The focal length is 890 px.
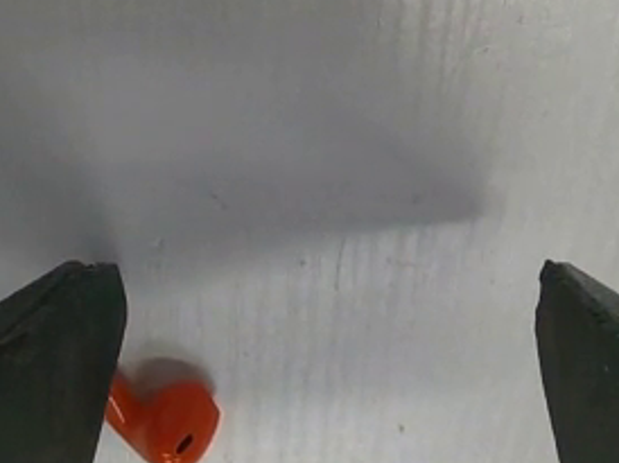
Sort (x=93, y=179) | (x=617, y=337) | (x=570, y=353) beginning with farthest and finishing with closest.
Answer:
(x=93, y=179) → (x=570, y=353) → (x=617, y=337)

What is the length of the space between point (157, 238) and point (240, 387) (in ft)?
0.117

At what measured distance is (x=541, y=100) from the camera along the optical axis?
6.13 inches

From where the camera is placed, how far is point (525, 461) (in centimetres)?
19.4

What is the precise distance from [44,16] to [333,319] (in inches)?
2.96

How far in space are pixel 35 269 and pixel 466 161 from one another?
78 millimetres

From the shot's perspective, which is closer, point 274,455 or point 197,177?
point 197,177

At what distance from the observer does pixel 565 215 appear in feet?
0.550

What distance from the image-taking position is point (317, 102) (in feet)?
0.487

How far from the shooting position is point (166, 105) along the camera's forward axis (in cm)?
14.4

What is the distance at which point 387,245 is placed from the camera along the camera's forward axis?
16.3cm

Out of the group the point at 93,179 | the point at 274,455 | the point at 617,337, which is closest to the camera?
the point at 617,337

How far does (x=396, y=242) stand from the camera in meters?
0.164

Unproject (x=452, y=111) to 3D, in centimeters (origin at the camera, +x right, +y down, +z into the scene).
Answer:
(2.5, -2.1, 15.4)

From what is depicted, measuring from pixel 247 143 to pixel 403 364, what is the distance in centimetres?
5.7

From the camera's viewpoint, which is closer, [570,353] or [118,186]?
[570,353]

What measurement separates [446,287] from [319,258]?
0.026 m

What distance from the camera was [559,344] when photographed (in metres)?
0.134

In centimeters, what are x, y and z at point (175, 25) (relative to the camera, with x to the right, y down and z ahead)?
(-2.1, -3.2, 13.8)

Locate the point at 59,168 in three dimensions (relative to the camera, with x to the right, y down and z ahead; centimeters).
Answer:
(-4.1, -1.0, 14.5)

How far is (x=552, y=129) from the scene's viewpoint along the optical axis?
0.159 m

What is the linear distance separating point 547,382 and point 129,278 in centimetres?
7.3

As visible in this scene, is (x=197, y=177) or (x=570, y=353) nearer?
(x=570, y=353)
